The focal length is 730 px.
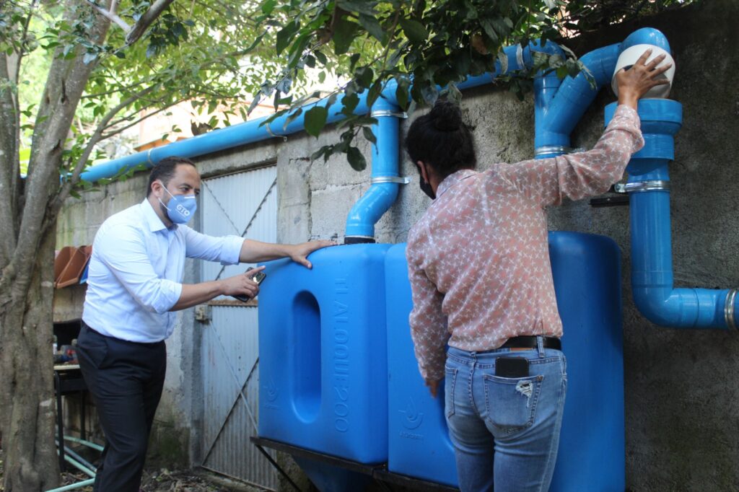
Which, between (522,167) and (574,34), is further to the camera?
(574,34)

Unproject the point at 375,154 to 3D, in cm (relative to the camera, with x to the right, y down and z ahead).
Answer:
(3, -44, 349)

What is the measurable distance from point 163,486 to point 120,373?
1.78 meters

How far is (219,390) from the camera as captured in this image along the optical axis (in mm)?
4883

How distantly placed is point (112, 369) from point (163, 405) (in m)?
2.01

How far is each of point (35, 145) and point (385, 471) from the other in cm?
309

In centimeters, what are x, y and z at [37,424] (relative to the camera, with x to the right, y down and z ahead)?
(-201, 108, 442)

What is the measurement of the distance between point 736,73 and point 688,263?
66 cm

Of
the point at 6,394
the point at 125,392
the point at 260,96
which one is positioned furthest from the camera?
the point at 6,394

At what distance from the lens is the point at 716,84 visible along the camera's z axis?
8.21 ft

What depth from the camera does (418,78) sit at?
244 cm

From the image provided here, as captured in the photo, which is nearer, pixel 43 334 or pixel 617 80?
pixel 617 80

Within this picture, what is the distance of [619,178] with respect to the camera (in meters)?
2.11

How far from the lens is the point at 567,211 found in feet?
9.43

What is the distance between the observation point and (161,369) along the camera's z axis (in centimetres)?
353

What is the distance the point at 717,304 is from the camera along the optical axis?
7.65 ft

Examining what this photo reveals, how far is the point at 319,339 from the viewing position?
331cm

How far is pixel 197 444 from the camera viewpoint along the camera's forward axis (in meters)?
5.01

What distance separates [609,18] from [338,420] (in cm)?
193

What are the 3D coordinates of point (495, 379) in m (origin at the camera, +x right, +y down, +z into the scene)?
(0.36, 0.38, 2.07)

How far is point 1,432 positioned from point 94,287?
5.29 ft

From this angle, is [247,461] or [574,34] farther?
[247,461]

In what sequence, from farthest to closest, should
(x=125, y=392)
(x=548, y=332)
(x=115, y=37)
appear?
(x=115, y=37), (x=125, y=392), (x=548, y=332)
